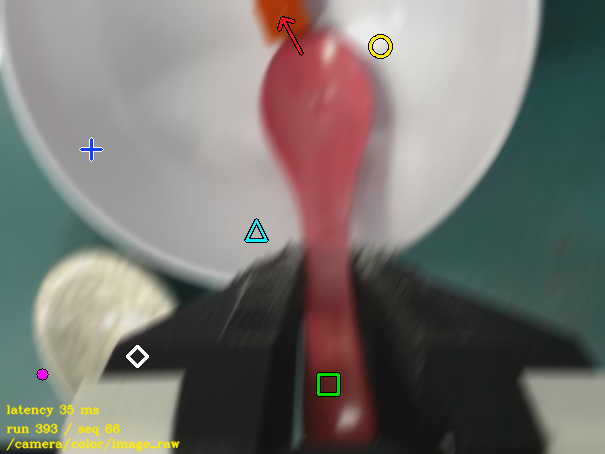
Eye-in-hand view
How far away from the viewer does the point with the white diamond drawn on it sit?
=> Roughly 8.4 cm.
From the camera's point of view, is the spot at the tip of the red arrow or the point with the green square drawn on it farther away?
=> The spot at the tip of the red arrow.
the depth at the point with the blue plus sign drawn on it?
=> Roughly 19.6 cm.
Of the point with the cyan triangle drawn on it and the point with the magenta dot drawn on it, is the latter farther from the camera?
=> Yes.
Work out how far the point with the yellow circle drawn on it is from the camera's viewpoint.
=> Roughly 21.8 cm.
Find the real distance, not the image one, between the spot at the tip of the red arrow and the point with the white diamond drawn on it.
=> Roughly 15.1 cm.
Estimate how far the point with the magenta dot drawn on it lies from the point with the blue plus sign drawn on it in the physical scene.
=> Roughly 13.9 cm.
